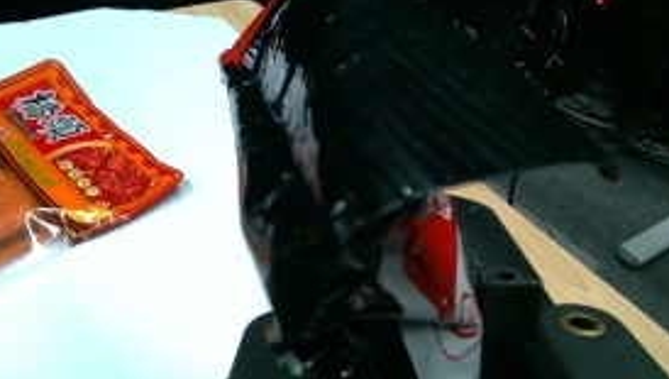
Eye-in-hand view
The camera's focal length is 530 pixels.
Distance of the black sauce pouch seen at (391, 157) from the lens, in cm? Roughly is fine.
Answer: 5 cm
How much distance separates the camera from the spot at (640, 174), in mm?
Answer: 1597 mm
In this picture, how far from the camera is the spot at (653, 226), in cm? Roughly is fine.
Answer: 142 cm
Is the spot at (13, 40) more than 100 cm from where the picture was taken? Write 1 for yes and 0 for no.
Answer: 0
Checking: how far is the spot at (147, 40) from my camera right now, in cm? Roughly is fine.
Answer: 55 cm
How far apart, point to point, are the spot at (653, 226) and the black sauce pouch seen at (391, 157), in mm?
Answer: 1623 mm
